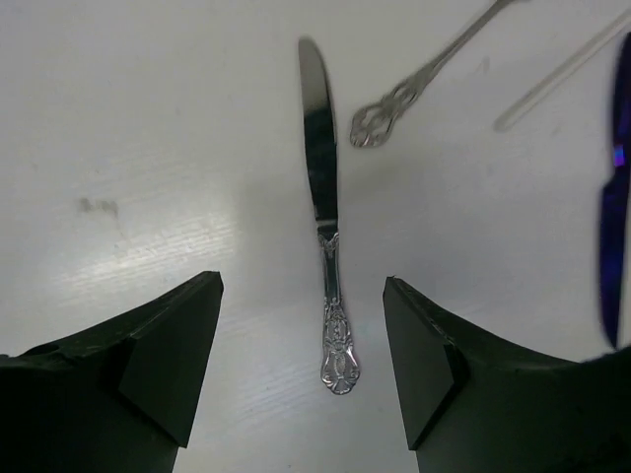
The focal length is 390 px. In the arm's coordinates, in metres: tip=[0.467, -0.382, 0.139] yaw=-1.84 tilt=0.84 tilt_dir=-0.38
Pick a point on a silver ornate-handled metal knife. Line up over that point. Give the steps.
Silver ornate-handled metal knife: pixel (323, 246)
Where the gripper would land: (287, 257)
Gap right in the picture ≈ 0.025 m
Gap up in the picture ≈ 0.007 m
Picture right, in the arm's axes = (cos(yaw), sin(yaw)) = (cos(-1.84), sin(-1.84)) = (-0.266, -0.964)
Picture up, in the arm's axes = (-sin(yaw), cos(yaw)) = (0.964, -0.266)
Move = gap right · picture right + gap up · picture up = 0.025 · (-0.266, -0.964) + 0.007 · (0.964, -0.266) = (0.000, -0.026) m
New position = tip + move = (0.467, -0.382) + (0.000, -0.026) = (0.467, -0.408) m
Length of the move = √(0.000² + (-0.026)²) = 0.026 m
Lined up to begin with (within 0.02 m)? 0.026 ≥ 0.02, so no
